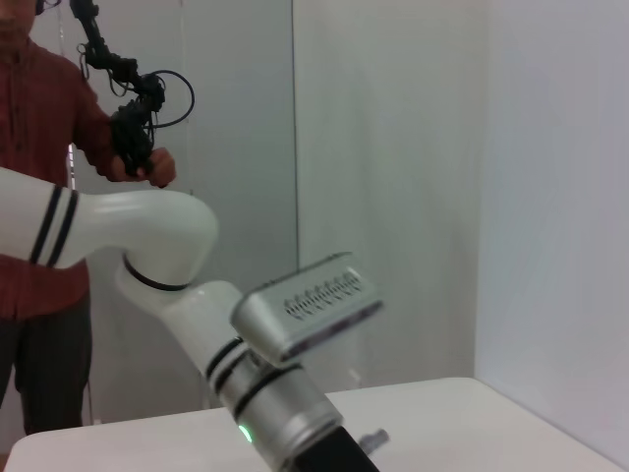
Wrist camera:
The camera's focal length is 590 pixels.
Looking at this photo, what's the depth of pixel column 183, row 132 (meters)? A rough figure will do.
1.74

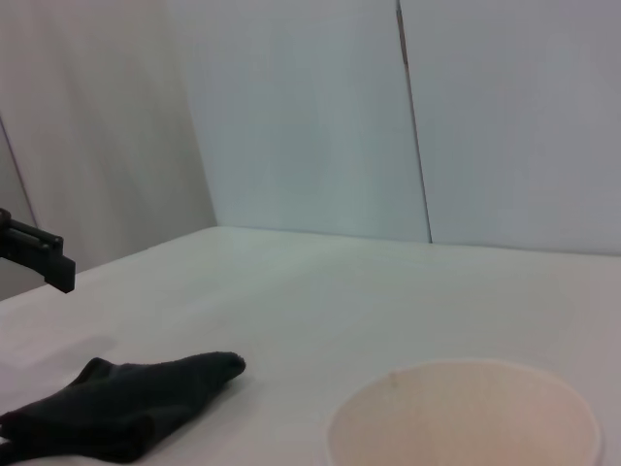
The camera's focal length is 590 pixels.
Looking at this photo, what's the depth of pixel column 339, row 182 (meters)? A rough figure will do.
0.65

